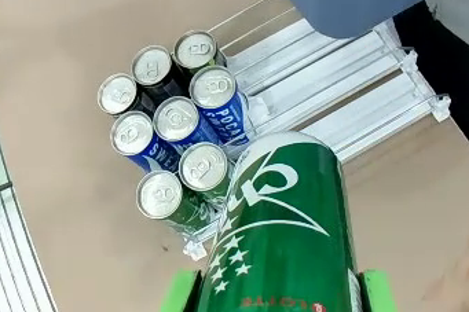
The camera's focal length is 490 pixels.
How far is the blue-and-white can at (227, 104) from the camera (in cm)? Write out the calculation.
Physical span ≈ 4.7 cm
Edges: (206, 118), (242, 95)
Span in pixels = √((242 − 206)² + (118 − 95)²) = 43 px
Depth = focal length × physical span ÷ span in pixels = 490 × 4.7 ÷ 43 = 53.6 cm
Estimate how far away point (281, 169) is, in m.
0.17
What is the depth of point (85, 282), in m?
0.64
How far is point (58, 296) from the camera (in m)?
0.64
